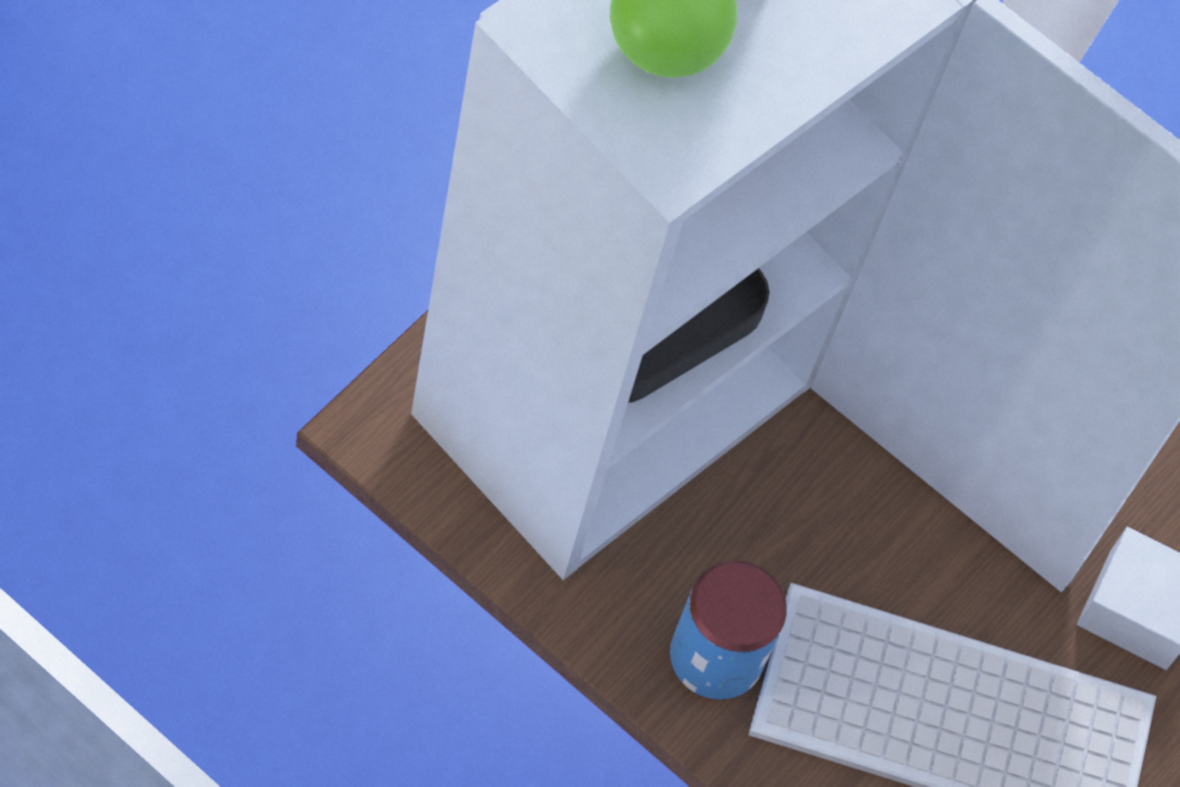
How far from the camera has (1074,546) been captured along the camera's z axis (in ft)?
7.952

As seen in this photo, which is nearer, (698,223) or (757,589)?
(698,223)

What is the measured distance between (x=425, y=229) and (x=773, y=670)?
4.352ft

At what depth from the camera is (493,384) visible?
7.594ft

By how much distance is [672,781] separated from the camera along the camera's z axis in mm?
3368

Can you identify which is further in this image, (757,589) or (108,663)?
(108,663)

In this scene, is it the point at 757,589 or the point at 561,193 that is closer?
the point at 561,193

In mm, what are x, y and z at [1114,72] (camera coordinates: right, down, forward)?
(650, -398, 3849)

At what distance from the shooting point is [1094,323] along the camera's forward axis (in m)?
2.190

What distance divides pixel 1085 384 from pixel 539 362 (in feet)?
1.303

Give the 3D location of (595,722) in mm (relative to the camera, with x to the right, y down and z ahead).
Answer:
(7, 359, 3387)

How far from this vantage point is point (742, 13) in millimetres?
2005

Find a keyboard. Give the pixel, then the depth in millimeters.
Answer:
(941, 704), 2417 millimeters

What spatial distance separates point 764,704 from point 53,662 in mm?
600

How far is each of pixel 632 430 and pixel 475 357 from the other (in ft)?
0.434

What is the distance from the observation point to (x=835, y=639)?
7.982 feet

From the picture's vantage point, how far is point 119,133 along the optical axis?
3.638 metres

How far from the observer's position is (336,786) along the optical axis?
130.67 inches
